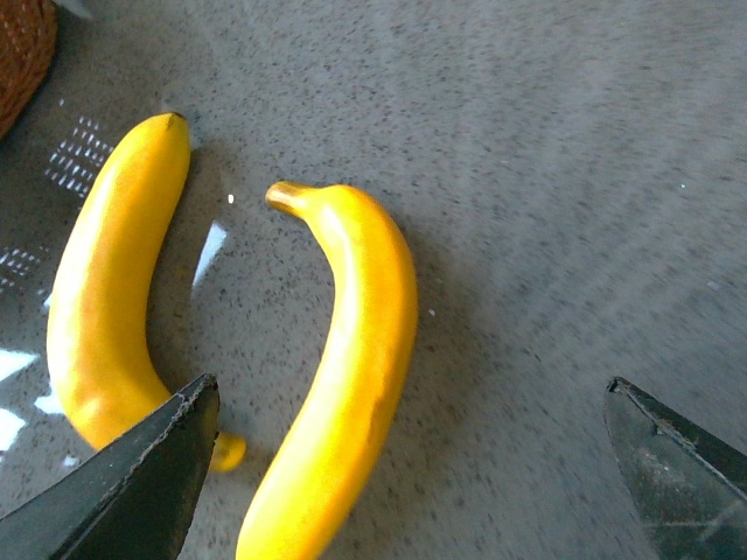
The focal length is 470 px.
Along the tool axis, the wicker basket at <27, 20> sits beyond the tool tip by 26 cm.
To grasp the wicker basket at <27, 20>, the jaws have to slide left.
